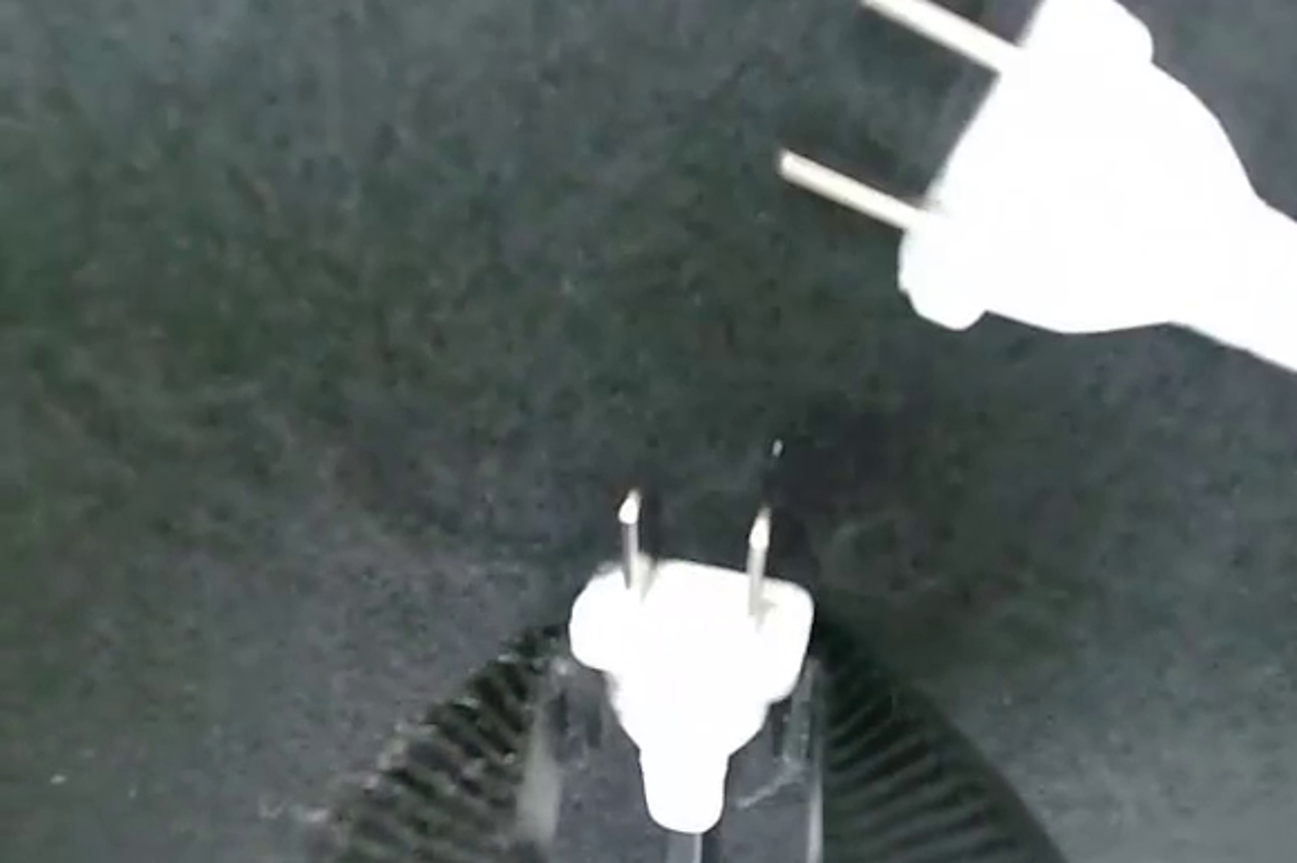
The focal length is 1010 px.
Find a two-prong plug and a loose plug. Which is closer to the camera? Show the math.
Two-prong plug: pixel (683, 629), depth ≈ 9.8 cm
Loose plug: pixel (1119, 193), depth ≈ 7.3 cm
Depths: 7.3 < 9.8
Closer to the camera: loose plug
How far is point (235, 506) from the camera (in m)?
0.095
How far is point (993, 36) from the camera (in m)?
0.071
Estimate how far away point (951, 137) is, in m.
0.075
